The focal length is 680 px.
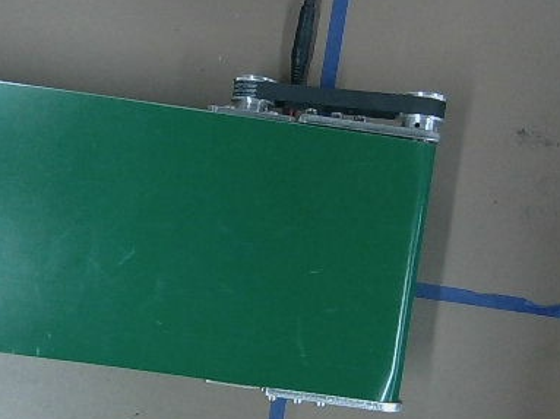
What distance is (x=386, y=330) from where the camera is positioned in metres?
0.385

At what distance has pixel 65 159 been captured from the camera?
1.214 ft

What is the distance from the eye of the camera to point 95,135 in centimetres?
37.1

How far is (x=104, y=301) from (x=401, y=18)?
0.862 ft

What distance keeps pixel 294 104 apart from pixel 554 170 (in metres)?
0.190

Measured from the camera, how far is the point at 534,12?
18.25 inches

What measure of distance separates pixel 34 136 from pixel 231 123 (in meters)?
0.109

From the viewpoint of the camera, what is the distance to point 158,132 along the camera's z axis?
37.4cm

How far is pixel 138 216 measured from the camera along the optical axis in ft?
1.227

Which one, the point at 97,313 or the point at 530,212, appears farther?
the point at 530,212

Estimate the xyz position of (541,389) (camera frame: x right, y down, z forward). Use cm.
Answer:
(17.7, 12.2, 46.4)

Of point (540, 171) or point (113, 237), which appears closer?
point (113, 237)

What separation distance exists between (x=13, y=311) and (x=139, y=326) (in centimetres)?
7.1

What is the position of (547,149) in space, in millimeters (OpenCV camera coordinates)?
(177, -39, 464)

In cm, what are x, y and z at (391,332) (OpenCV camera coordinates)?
(6.3, 7.0, 38.5)

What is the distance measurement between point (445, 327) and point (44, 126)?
285 millimetres

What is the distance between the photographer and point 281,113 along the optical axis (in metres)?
0.404

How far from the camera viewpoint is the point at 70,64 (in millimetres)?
433

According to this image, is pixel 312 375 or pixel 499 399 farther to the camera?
pixel 499 399

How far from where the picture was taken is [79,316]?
0.371m

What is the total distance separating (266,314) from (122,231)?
0.308 ft
